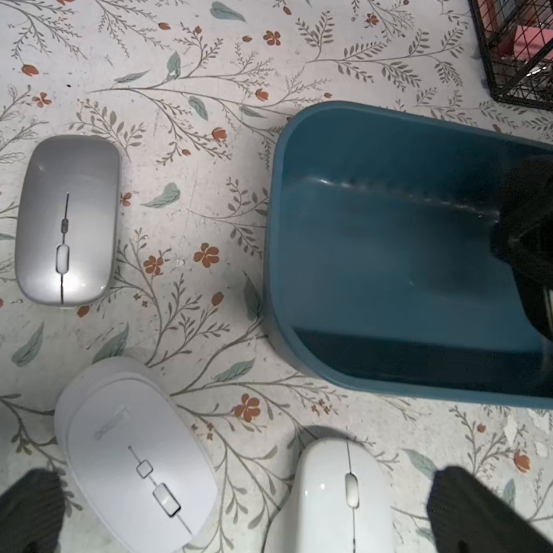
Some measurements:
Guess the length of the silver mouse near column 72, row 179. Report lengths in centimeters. 10.3 centimeters.
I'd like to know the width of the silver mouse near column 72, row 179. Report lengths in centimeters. 5.6 centimeters.
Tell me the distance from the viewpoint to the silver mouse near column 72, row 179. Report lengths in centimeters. 23.8 centimeters.
